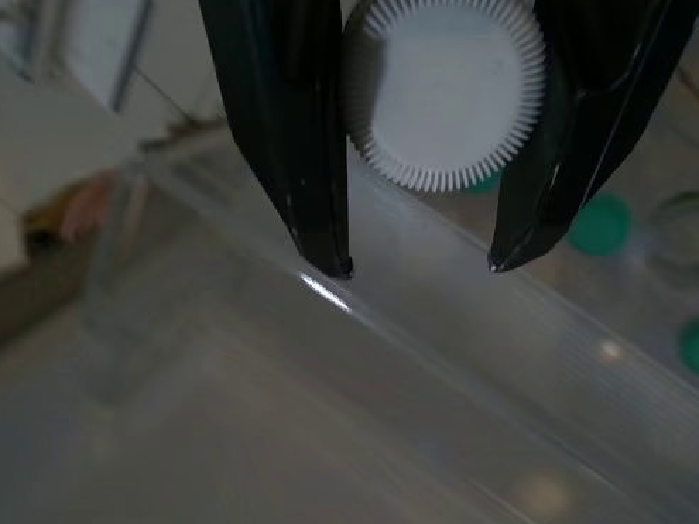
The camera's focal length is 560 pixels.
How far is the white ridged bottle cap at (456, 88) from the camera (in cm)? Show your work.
Actual span ≈ 2.7 cm
Opposite edges: (343, 88), (542, 88)
Apparent span = 542 − 343 = 199 px
Depth = focal length × actual span ÷ apparent span = 560 × 2.7 ÷ 199 = 7.6 cm
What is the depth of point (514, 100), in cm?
7.5
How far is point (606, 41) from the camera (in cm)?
6.6
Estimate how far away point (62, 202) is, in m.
0.767
